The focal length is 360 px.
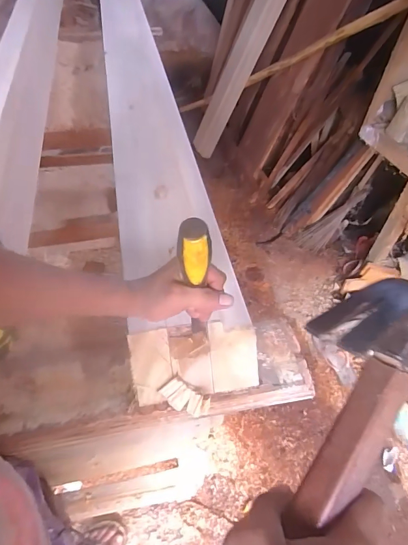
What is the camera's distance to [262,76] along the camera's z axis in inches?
78.98

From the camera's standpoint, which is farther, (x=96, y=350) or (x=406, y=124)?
(x=406, y=124)

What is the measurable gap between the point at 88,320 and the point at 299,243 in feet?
4.825

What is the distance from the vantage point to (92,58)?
1.303m

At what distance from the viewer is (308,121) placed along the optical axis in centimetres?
208.6

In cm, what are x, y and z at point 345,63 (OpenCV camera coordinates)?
(77.6, -114.4, 200.9)

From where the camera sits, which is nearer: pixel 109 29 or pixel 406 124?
pixel 406 124

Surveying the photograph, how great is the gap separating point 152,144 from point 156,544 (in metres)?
1.106

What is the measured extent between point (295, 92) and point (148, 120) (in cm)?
116.2

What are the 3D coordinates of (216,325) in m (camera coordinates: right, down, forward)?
(0.016, 0.073, 0.501)

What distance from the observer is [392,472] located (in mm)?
1223

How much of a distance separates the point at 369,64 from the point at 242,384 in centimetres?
180.7

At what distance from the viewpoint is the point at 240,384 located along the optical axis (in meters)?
0.510

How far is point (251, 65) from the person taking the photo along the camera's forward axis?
2265 mm

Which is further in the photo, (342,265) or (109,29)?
(342,265)

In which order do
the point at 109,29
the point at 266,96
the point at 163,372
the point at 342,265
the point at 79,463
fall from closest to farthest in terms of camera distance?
1. the point at 163,372
2. the point at 79,463
3. the point at 109,29
4. the point at 342,265
5. the point at 266,96

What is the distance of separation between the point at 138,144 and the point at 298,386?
25.14 inches

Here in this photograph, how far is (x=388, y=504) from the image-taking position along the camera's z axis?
3.804ft

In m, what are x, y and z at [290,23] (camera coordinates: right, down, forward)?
(0.486, -1.406, 2.061)

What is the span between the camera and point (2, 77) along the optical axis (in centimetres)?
74.6

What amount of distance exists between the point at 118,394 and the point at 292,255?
155.8cm

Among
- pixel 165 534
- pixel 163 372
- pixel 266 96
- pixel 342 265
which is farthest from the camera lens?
pixel 266 96

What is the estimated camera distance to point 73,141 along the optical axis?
1.045 m
